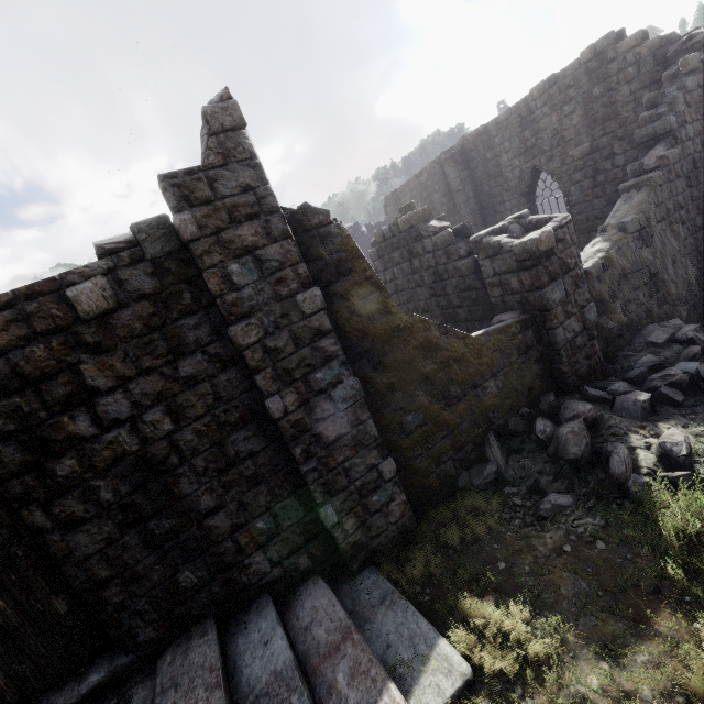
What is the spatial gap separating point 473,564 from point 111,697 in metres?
4.83

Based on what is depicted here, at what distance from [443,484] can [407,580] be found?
71.5 inches

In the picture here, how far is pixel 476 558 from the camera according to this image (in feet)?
16.5

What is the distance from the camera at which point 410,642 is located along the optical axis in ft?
13.4

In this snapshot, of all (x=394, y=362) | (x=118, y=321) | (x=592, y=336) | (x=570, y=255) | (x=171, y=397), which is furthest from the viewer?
(x=592, y=336)

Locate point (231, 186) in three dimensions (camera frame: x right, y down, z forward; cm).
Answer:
(-153, -210, 446)

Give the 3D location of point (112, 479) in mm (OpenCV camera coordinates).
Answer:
(-2905, 1542, 4273)

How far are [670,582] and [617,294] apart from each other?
6.81 metres

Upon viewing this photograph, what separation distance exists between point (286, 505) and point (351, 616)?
1.68m

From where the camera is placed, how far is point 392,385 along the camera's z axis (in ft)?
19.1

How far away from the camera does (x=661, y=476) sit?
5.09 meters

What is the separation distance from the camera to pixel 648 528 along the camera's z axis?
4.28m

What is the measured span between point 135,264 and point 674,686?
22.6ft

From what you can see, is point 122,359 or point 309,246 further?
point 309,246

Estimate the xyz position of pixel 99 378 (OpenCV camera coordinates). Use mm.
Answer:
(-2992, 319, 4172)

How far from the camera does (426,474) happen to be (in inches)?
243

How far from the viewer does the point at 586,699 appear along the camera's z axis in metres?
3.25

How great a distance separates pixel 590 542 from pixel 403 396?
318cm

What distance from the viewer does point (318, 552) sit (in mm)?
5402

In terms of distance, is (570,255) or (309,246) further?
(570,255)

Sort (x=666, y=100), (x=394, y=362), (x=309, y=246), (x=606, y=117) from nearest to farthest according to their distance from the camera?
(x=309, y=246) < (x=394, y=362) < (x=666, y=100) < (x=606, y=117)

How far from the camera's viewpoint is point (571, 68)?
12.9 meters

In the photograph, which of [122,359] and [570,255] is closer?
[122,359]
